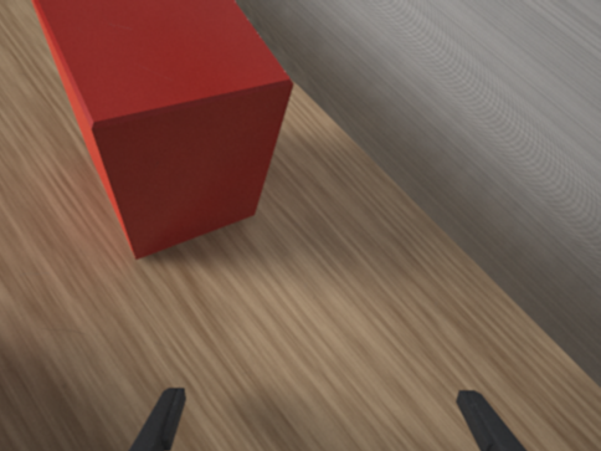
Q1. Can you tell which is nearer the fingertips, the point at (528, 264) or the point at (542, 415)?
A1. the point at (542, 415)

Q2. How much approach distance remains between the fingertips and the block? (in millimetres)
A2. 8 mm

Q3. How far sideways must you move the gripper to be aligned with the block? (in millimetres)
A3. left by 36 mm

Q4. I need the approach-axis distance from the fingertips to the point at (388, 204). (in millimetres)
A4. 86 mm

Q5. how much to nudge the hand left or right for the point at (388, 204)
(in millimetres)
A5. right by 38 mm

